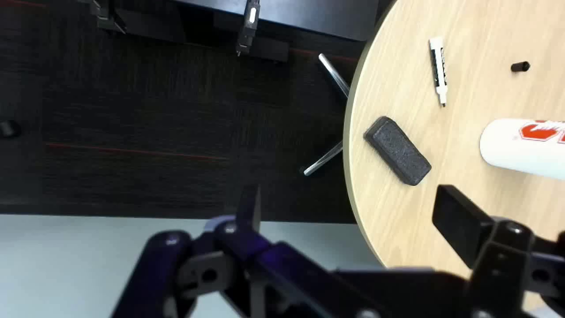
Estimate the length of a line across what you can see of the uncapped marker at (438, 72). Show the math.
Real span ≈ 11.6 cm
Opposite edges: (435, 37), (442, 106)
Apparent span = √((442 − 435)² + (106 − 37)²) = 69 px
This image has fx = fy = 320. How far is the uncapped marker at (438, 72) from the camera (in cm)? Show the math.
Depth = focal length × real span / apparent span = 320 × 11.6 / 69 = 53.8 cm
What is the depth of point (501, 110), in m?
0.607
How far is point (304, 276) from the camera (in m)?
0.085
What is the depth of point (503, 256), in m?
0.092
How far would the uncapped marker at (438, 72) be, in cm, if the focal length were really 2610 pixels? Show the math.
Depth = focal length × real span / apparent span = 2610 × 11.6 / 69 = 438.8 cm
